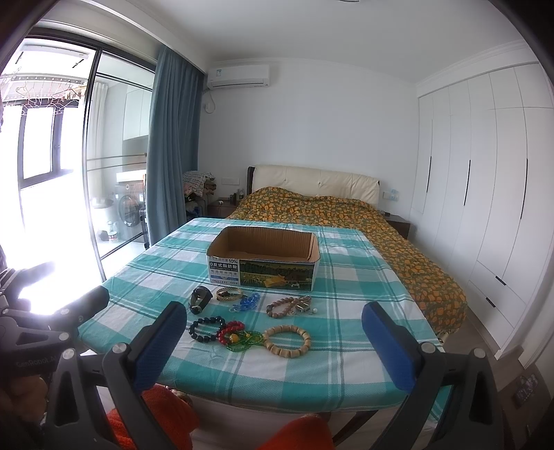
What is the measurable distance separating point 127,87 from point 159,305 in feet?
10.960

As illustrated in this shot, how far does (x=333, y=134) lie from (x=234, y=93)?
144.2 cm

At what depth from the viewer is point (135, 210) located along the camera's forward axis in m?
2.174

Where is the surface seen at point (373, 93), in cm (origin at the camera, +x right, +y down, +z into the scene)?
(135.2, -195.7, 212.7)

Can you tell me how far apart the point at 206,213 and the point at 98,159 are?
6.553 ft

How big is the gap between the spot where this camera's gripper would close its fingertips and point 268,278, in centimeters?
39.3

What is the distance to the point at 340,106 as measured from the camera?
2.272 m

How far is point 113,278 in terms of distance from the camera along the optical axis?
0.487 m

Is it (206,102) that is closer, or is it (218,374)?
(218,374)

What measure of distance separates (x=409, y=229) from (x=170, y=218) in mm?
2883

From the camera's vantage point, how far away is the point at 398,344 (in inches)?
2.96

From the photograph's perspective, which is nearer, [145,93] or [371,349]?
[371,349]

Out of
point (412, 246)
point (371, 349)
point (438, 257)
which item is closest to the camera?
point (371, 349)

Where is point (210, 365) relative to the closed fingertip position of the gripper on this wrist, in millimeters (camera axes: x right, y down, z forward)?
(-105, 173, 169)

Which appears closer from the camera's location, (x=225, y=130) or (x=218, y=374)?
(x=218, y=374)

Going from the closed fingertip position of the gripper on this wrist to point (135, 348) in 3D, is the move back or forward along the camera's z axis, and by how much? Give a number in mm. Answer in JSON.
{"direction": "back", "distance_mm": 61}

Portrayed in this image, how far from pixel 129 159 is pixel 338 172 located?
9.277 feet

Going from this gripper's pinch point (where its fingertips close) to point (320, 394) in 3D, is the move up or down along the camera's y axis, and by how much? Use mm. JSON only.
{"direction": "down", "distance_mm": 200}

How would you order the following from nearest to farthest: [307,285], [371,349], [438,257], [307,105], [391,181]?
1. [371,349]
2. [307,285]
3. [438,257]
4. [307,105]
5. [391,181]

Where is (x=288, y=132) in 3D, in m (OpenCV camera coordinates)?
(0.198, -1.382, 2.488)

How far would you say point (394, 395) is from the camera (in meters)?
0.232

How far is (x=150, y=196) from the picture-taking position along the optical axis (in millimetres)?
1792

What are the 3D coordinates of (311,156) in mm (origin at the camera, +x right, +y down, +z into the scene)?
(497, -1068, 2567)

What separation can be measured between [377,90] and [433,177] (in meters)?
1.381

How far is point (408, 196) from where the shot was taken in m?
2.564

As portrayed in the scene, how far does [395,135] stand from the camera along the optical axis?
229.2 cm

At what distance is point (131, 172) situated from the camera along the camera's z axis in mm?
2277
